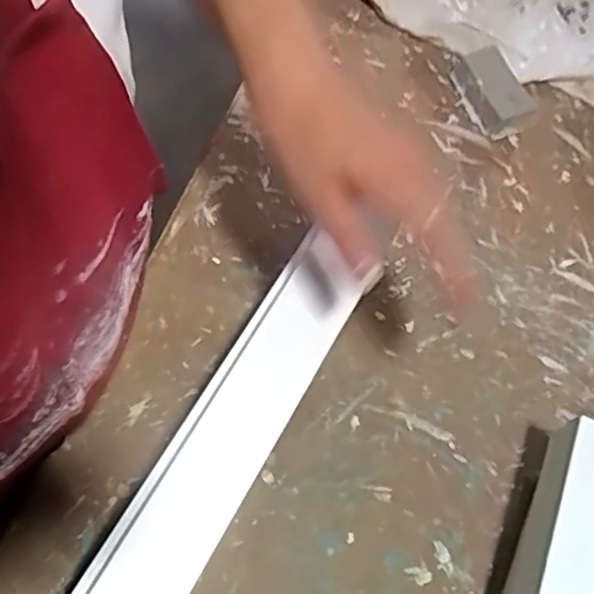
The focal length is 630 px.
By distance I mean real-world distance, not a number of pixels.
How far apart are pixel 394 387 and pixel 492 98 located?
25.8 cm

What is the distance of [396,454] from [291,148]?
21.0 centimetres

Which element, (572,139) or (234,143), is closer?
(234,143)

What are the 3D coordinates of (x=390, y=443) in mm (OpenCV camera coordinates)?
(59, 97, 414)

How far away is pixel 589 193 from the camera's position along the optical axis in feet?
1.817

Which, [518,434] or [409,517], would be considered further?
[518,434]

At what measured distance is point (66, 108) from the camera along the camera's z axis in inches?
8.46

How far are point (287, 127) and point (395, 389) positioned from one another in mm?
202

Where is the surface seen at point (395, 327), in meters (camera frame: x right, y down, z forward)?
(0.067, 0.024, 0.456)

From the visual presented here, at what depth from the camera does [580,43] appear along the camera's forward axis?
639 millimetres

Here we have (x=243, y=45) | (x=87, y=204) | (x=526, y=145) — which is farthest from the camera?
(x=526, y=145)

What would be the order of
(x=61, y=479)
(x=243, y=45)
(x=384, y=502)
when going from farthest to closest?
(x=384, y=502)
(x=61, y=479)
(x=243, y=45)

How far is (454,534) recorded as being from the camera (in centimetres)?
39.5

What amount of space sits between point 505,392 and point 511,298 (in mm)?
75

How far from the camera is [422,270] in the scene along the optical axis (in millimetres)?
484

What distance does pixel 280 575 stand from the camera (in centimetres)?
36.0

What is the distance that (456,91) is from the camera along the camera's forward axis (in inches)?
22.53

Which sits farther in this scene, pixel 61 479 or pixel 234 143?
pixel 234 143

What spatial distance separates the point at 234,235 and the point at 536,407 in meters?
0.242

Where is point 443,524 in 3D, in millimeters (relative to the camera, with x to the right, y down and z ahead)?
(90, 144, 397)

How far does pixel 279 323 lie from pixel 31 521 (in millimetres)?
188

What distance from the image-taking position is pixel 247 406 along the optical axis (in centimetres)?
32.0

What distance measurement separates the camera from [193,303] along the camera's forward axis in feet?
1.417
